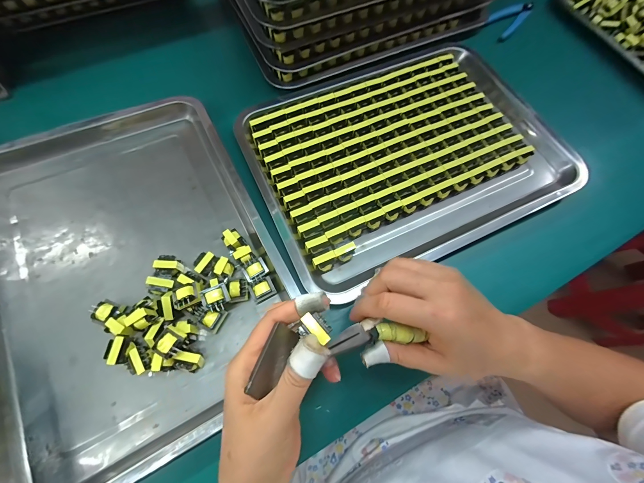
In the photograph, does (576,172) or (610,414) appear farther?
(576,172)

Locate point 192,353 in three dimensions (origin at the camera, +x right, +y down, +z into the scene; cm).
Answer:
(-12.2, 10.6, 26.1)

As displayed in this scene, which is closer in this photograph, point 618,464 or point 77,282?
point 618,464

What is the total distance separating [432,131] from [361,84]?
121 mm

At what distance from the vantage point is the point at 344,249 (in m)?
0.30

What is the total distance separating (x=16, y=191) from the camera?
0.33 metres

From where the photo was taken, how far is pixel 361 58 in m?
0.43

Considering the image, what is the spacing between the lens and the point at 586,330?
105.1 cm

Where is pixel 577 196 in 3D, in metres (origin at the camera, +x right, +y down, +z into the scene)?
(0.468, -0.082, 0.507)

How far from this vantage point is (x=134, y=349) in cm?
25.9

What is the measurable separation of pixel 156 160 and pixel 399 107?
0.33m

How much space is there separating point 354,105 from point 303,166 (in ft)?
0.41

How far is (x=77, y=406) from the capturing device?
0.26 m

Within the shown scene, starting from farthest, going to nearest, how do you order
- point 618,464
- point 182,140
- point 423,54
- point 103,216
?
point 423,54, point 182,140, point 103,216, point 618,464

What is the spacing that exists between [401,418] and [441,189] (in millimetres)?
268

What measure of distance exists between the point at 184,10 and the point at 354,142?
442 mm

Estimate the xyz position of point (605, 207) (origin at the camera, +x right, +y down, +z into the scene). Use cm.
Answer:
(49.0, -5.9, 47.7)

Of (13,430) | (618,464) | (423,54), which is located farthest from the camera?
(423,54)

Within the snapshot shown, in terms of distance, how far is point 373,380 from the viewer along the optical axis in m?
0.27

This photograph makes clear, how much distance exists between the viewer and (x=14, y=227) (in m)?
0.31

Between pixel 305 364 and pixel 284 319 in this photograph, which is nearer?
pixel 305 364

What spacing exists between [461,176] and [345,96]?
191mm

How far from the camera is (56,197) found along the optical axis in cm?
33.3
